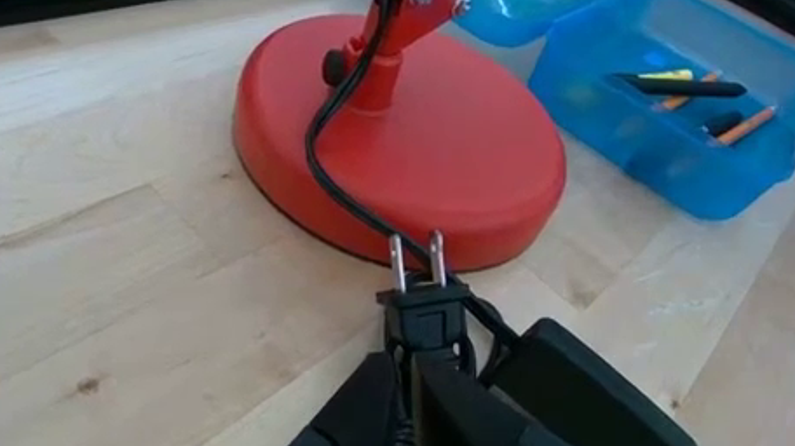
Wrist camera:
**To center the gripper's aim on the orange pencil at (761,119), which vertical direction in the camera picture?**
up

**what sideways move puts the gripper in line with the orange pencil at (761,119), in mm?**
right 263 mm

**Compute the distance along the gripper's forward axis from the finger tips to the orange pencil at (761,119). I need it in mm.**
285 mm

